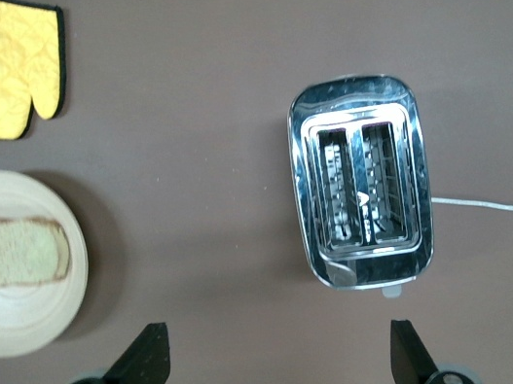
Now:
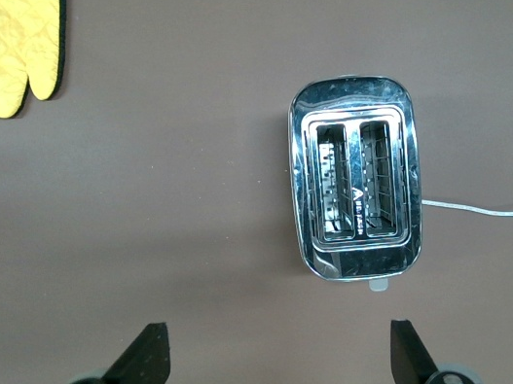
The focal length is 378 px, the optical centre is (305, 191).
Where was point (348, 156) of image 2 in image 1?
[352, 159]
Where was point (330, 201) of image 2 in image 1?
[338, 205]
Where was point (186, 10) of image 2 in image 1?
[182, 18]
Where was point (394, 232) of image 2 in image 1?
[404, 236]
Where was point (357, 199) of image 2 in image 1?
[363, 205]
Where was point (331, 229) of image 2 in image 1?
[339, 235]
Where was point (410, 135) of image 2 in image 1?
[415, 134]
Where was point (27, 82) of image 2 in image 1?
[31, 102]
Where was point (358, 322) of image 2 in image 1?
[375, 327]
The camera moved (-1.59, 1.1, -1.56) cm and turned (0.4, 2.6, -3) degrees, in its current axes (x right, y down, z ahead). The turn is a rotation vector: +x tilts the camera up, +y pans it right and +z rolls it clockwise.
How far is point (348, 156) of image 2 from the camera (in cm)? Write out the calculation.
In image 1: (352, 159)
Lens distortion: small
Corrected for the turn = (352, 159) rotated by (-0.4, -2.6, 3) degrees = (336, 164)
Disparity in x = 336 - 348 = -12 px
Pixels from centre = 336 - 305 = 31 px
Depth = (focal length · move right - pixels from centre · move ahead) / disparity = (378 · (-1.59) - 31 · (-1.56)) / (-12) = (-601.02 - (-48.36)) / (-12) = -552.66 / (-12) = 46.1 cm
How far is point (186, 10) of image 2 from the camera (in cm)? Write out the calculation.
In image 1: (182, 18)
Lens distortion: small
Corrected for the turn = (182, 18) rotated by (-0.4, -2.6, 3) degrees = (173, 12)
Disparity in x = 173 - 186 = -13 px
Pixels from centre = 173 - 305 = -132 px
Depth = (focal length · move right - pixels from centre · move ahead) / disparity = (378 · (-1.59) - (-132) · (-1.56)) / (-13) = (-601.02 - 205.92) / (-13) = -806.94 / (-13) = 62.1 cm
